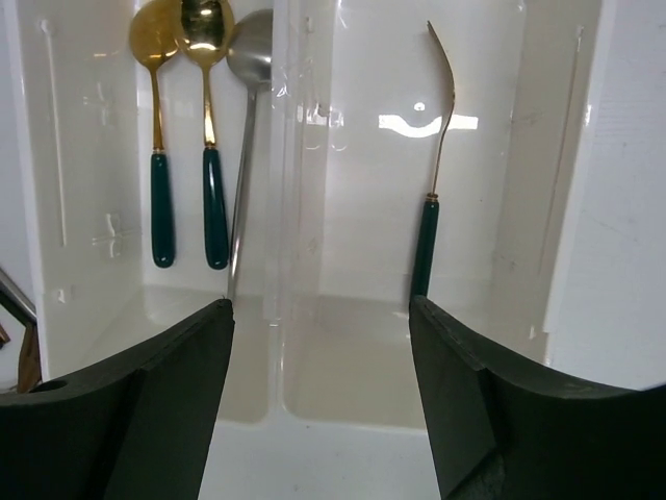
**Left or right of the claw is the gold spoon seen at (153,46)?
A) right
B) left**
B) left

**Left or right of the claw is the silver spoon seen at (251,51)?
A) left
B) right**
A) left

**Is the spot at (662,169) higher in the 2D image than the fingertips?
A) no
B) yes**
B) yes

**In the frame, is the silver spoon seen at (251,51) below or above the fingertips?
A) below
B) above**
B) above

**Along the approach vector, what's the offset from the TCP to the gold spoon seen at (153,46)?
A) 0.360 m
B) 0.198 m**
B) 0.198 m

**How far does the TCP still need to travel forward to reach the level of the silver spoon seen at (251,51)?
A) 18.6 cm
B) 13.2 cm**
A) 18.6 cm

